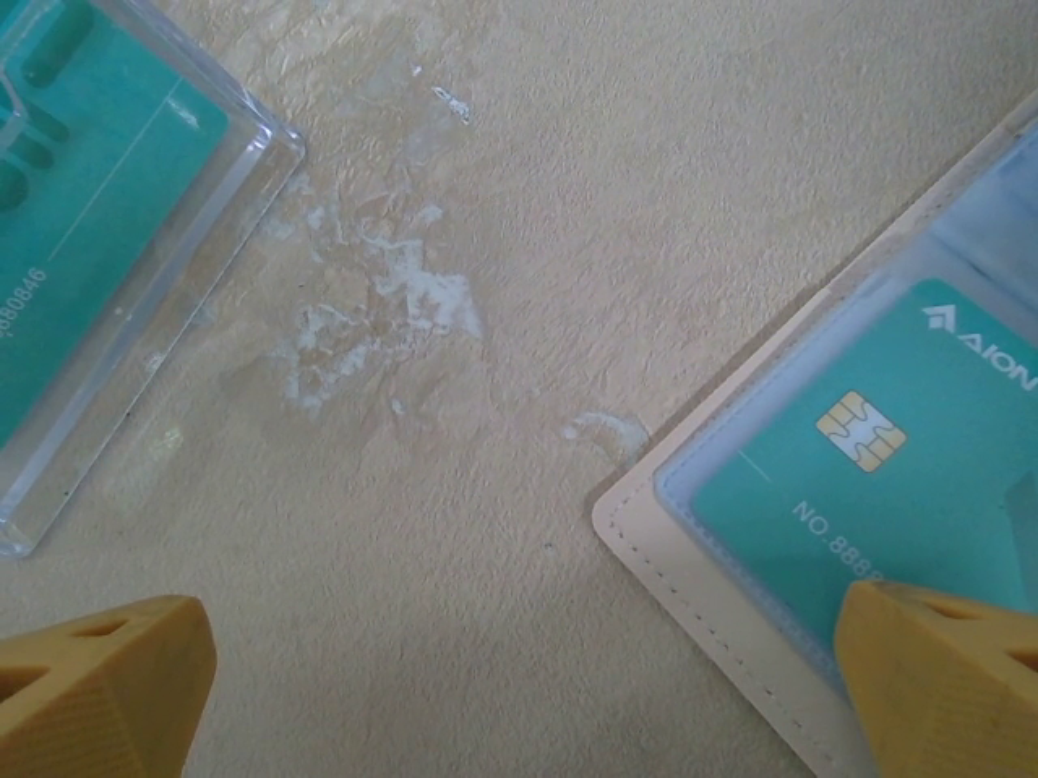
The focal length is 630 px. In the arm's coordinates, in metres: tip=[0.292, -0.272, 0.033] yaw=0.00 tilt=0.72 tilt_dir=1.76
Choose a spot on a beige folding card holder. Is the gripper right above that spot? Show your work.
Beige folding card holder: at (690, 584)
Going straight down, the gripper lands at: (532, 605)
Offset right in the picture: about 0.027 m
Offset up in the picture: about 0.004 m
Picture right, in the arm's axes = (cos(yaw), sin(yaw)) = (cos(0.00), sin(0.00)) = (1.000, 0.000)
Picture up, in the arm's axes = (-sin(yaw), cos(yaw)) = (0.000, 1.000)
Move = offset right * picture right + offset up * picture up = 0.027 * (1.000, 0.000) + 0.004 * (0.000, 1.000) = (0.027, 0.004) m
New position = tip + move = (0.292, -0.272) + (0.027, 0.004) = (0.319, -0.268) m
Distance to move = sqrt(0.027^2 + 0.004^2) = 0.027 m
Lined up (within 0.02 m)? 0.027 >= 0.02, so no
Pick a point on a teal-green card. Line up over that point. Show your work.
Teal-green card: at (892, 470)
Going straight down, the gripper lands at: (532, 605)
Offset right in the picture: about 0.057 m
Offset up in the picture: about 0.022 m
Picture right, in the arm's axes = (cos(yaw), sin(yaw)) = (cos(0.00), sin(0.00)) = (1.000, 0.000)
Picture up, in the arm's axes = (-sin(yaw), cos(yaw)) = (0.000, 1.000)
Move = offset right * picture right + offset up * picture up = 0.057 * (1.000, 0.000) + 0.022 * (0.000, 1.000) = (0.057, 0.022) m
New position = tip + move = (0.292, -0.272) + (0.057, 0.022) = (0.349, -0.250) m
Distance to move = sqrt(0.057^2 + 0.022^2) = 0.061 m
Lined up already (within 0.02 m)? 0.061 >= 0.02, so no
